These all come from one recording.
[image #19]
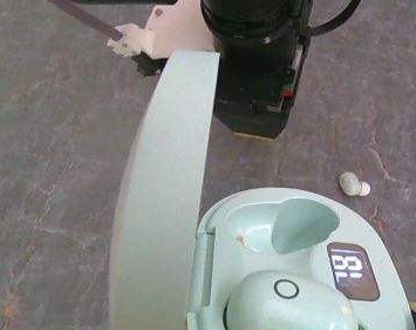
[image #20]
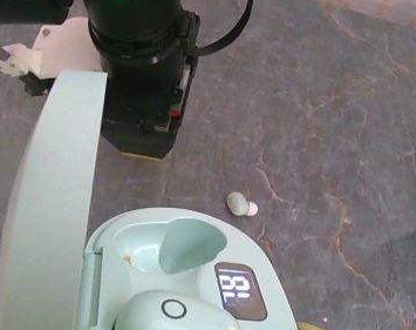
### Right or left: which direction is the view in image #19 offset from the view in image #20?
left

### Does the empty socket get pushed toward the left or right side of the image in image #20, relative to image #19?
left

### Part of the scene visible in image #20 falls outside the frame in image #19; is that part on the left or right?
right

